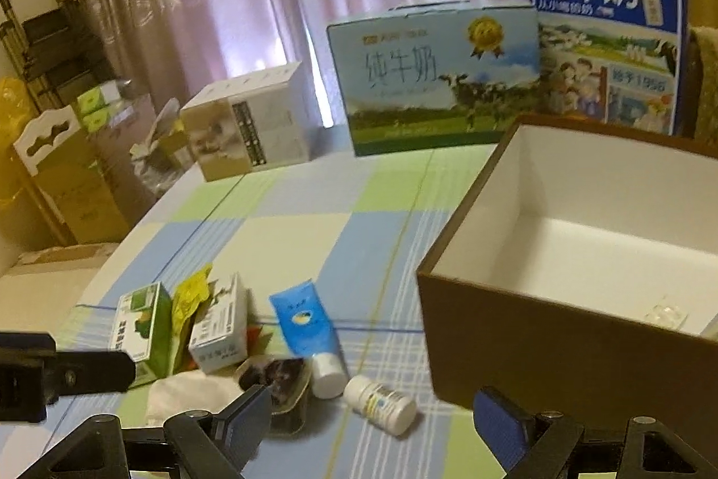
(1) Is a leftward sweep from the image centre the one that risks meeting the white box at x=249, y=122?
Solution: yes
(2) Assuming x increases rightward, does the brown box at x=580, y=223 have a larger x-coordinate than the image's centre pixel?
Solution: yes
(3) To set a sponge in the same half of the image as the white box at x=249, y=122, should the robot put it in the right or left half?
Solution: left
